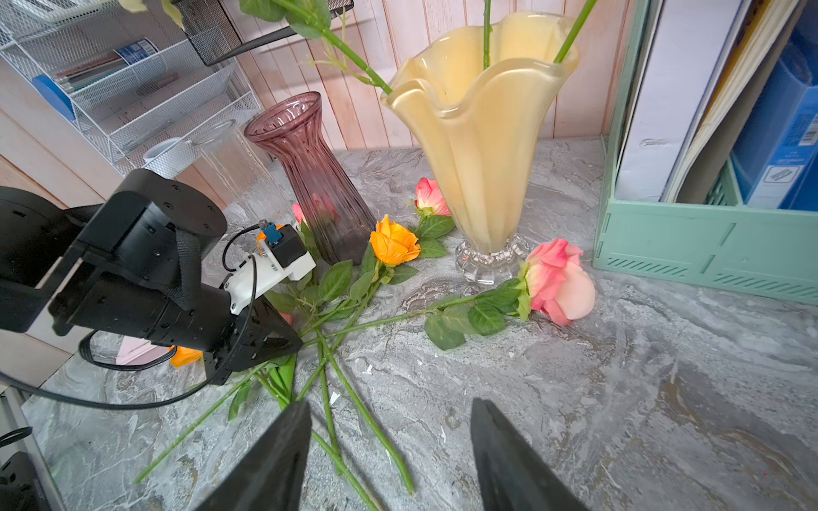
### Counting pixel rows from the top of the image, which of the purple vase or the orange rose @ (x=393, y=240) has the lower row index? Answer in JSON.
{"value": "the purple vase"}

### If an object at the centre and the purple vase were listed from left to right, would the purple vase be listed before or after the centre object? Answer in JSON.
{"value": "before"}

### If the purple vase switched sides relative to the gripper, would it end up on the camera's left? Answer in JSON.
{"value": "no"}

